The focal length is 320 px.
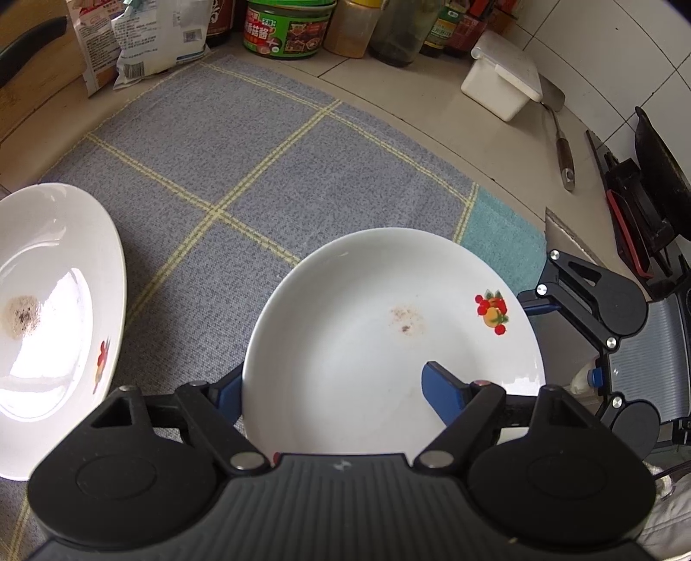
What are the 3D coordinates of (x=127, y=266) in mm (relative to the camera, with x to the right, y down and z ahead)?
(-134, -14, 167)

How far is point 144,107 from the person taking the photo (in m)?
0.218

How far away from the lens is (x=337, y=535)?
1.61 inches

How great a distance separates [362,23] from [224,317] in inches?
14.32

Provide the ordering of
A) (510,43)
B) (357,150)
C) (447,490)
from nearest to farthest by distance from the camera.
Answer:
(447,490) → (357,150) → (510,43)

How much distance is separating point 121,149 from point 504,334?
1.018 feet

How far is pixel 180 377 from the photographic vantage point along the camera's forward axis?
0.509 ft

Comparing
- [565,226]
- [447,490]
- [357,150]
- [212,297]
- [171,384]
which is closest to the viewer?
[447,490]

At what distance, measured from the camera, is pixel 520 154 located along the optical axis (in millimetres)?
354

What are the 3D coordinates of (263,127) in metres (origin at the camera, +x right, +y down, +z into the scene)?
(-0.067, -0.134, 0.239)

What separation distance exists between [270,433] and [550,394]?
109mm

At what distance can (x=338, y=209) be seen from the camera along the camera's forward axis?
22.5cm

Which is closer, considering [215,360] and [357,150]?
[215,360]

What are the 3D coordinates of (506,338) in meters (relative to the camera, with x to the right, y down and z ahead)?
(0.099, 0.030, 0.178)

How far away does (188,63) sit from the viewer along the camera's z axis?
25.2cm

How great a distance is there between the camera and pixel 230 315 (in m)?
0.176

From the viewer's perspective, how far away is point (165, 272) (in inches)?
6.85

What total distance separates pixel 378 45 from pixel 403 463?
441 millimetres

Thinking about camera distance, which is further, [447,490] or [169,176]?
[169,176]

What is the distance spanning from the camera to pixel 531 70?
1.173 ft

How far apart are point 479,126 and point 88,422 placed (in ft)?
1.461

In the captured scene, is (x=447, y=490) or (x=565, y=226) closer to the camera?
(x=447, y=490)

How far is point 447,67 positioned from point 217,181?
0.426 metres
